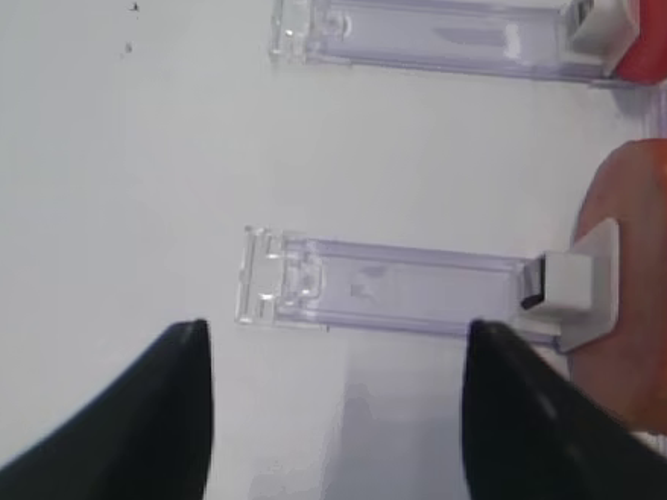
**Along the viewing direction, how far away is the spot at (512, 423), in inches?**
3.7 in.

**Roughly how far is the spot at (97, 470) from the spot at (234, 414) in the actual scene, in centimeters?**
21.5 cm.

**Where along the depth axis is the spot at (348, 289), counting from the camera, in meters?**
0.300 m.

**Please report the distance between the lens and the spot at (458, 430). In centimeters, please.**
28.8 cm.

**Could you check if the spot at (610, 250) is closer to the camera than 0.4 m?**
Yes.

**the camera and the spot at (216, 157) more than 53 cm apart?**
No.

